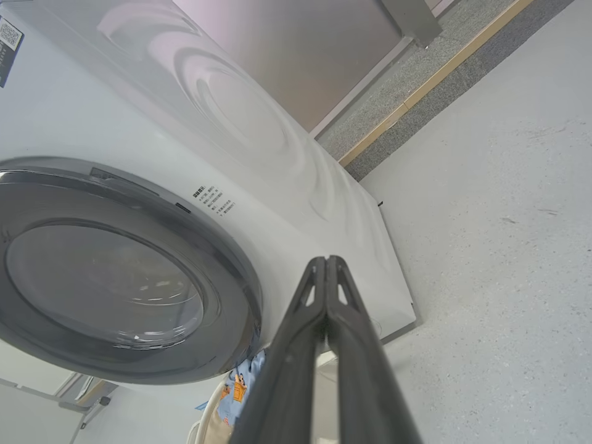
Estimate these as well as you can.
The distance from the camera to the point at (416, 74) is 992 mm.
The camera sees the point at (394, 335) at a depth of 614 mm.
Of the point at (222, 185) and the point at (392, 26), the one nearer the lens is the point at (222, 185).
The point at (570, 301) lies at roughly 413 mm from the camera.
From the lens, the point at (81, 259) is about 514 mm away.
